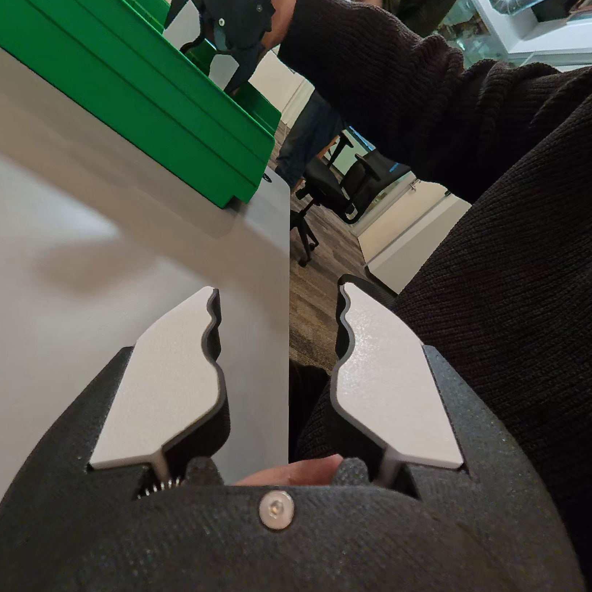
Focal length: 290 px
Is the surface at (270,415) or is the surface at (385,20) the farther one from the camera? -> The surface at (385,20).
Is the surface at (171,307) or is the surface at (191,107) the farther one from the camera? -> The surface at (191,107).
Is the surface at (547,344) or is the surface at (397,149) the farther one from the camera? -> The surface at (397,149).
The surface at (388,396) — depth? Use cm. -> About 7.5 cm.
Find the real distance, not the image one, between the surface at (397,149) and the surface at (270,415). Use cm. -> About 39.7 cm.
